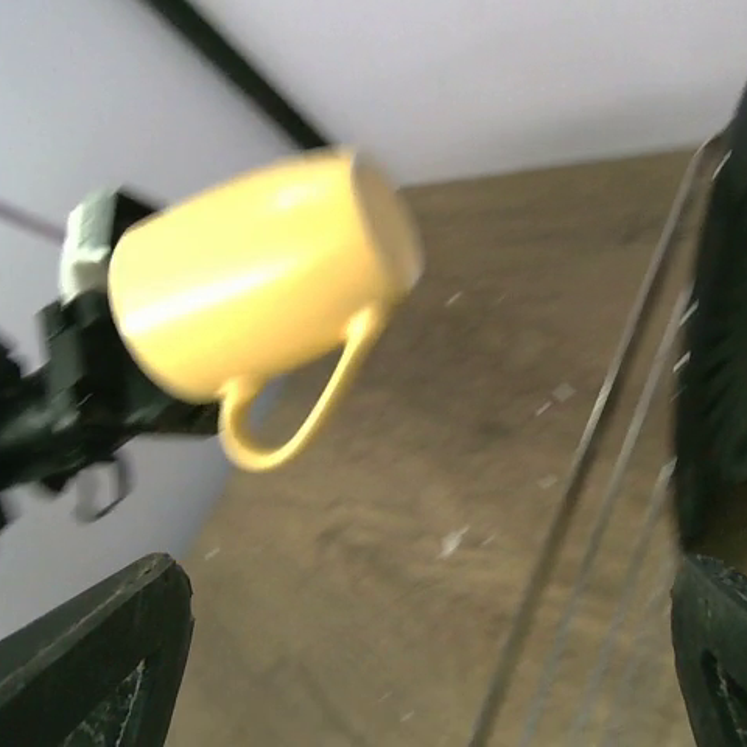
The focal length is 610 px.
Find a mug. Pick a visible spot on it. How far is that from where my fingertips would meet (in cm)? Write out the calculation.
Where the fingertips would meet: pixel (431, 592), depth ≈ 9.5 cm
Mug: pixel (285, 265), depth ≈ 21.5 cm
Ahead = object depth - fingertip depth = 21.5 - 9.5 = 12.0 cm
Right of the fingertips ≈ -5.0 cm
Down from the fingertips ≈ -7.3 cm
Straight-line distance = √(ahead² + right² + down²) = √(12.0² + (-5.0)² + (-7.3)²) = 14.9 cm
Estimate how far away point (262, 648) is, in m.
0.522
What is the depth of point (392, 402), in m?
0.578
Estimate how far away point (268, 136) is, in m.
0.745
